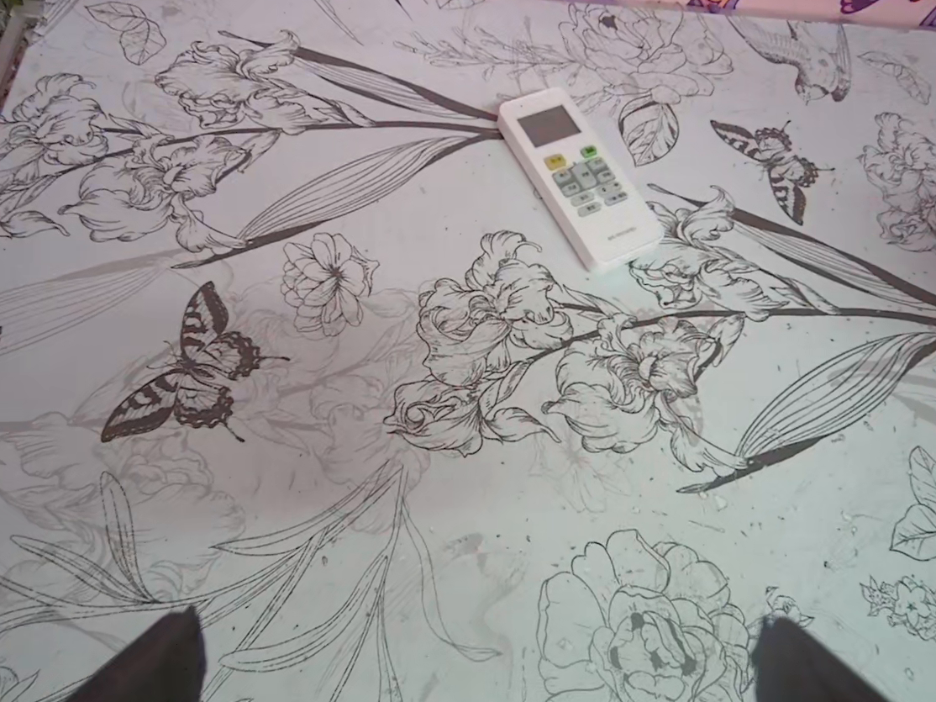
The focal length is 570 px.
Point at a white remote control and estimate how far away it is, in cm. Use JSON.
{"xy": [610, 224], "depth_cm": 35.2}
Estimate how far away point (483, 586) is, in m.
0.269
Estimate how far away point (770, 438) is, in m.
0.321
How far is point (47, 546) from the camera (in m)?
0.253
